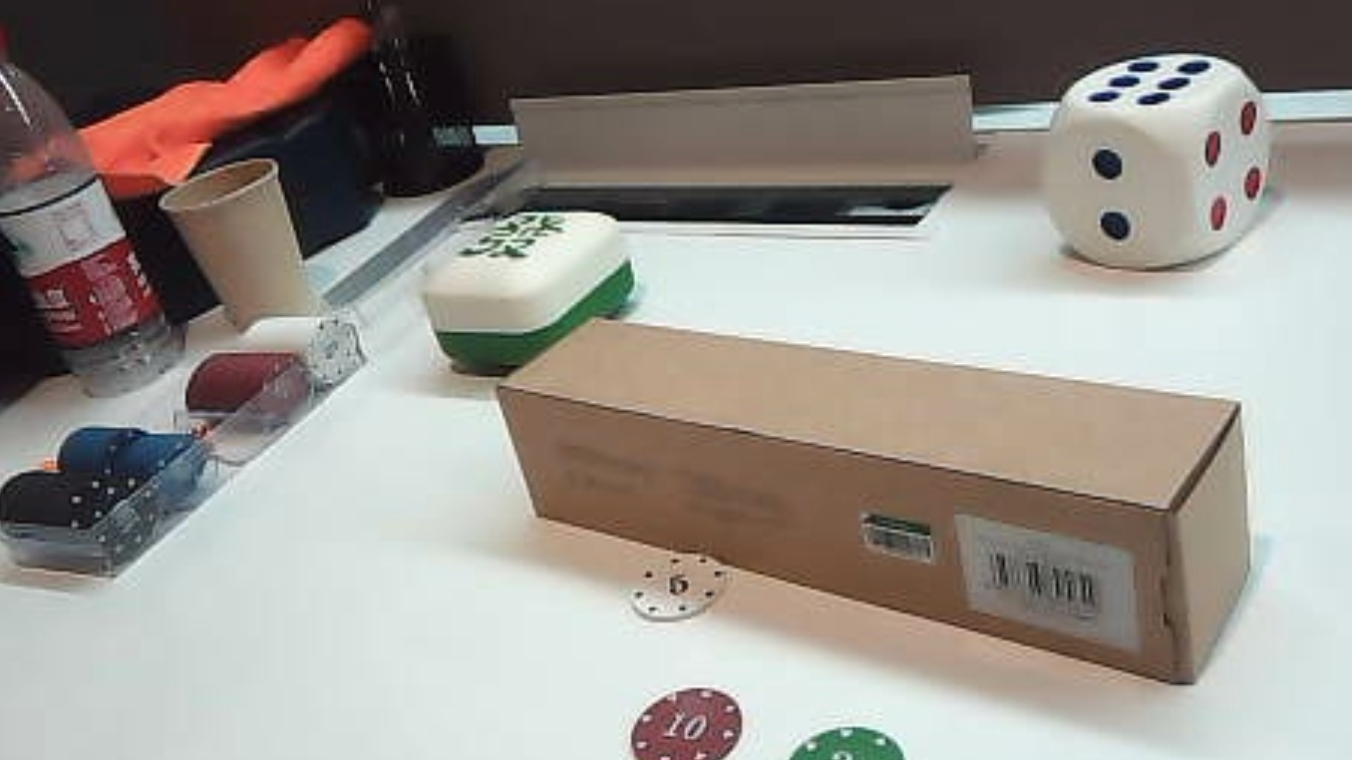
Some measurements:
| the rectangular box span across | 3.6 inches |
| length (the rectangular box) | 11.5 inches |
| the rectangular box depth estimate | 18.2 inches |
